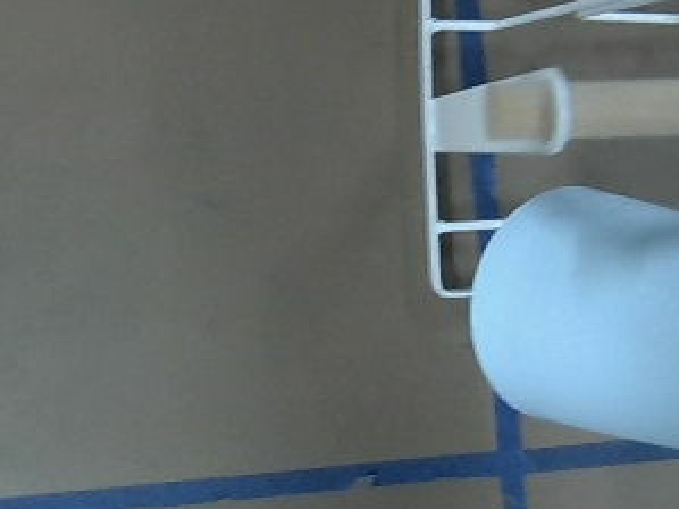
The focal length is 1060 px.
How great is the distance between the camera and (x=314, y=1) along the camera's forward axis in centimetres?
40.5

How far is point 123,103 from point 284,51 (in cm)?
6.6

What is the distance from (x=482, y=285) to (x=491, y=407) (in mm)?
102

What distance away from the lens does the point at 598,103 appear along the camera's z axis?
0.789ft

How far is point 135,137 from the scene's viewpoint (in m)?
0.405

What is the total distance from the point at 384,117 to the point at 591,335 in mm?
147

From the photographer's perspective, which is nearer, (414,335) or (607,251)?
(607,251)

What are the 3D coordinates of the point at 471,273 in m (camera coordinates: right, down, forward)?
(0.052, 0.007, 0.418)

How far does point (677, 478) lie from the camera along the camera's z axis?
432mm

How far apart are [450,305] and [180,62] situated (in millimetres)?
142

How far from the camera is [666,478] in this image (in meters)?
0.432

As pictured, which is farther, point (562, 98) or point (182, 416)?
point (182, 416)

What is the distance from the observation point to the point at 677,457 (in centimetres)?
43.1

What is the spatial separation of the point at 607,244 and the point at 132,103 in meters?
0.194

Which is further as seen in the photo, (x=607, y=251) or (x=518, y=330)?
(x=518, y=330)

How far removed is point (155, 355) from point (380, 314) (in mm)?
90

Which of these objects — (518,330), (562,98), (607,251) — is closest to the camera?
(562,98)

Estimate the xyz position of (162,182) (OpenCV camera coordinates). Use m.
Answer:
(-0.069, -0.028, 0.407)

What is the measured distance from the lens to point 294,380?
41.8cm

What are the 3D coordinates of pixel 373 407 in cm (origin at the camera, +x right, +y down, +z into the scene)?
(1.3, 6.0, 42.1)

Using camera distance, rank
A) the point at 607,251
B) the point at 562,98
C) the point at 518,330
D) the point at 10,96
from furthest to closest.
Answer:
the point at 10,96
the point at 518,330
the point at 607,251
the point at 562,98

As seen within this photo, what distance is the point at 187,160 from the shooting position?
407 mm

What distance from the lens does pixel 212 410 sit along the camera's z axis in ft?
1.367
